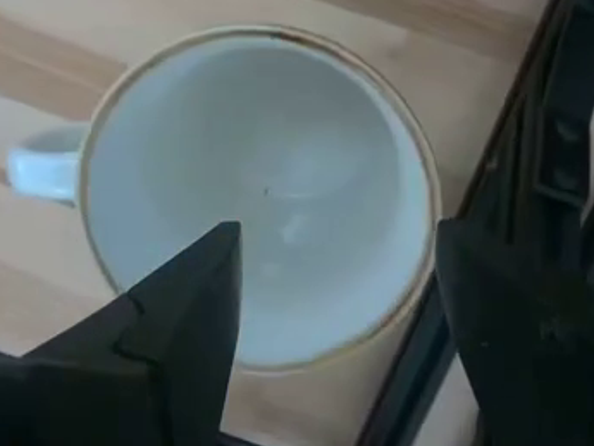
**As the camera sees it, on which side, left or right, is the cream-white mug seen at (262, 192) free to be touched without a sideways swipe also catching the black metal frame rail seen at (543, 159)?**
left

**If this photo were turned upside down, would the cream-white mug seen at (262, 192) show up to the right or left of the black metal frame rail seen at (543, 159)?**
right

